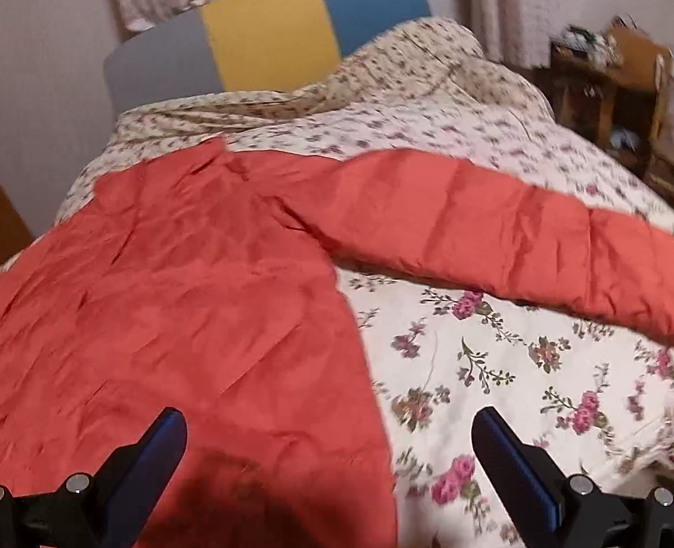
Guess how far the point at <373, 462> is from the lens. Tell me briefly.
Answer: Somewhere near 16.6 cm.
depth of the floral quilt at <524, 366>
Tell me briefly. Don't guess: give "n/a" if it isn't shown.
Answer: Looks like 21.3 cm.
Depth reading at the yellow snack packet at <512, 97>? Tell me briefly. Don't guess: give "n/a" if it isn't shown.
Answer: n/a
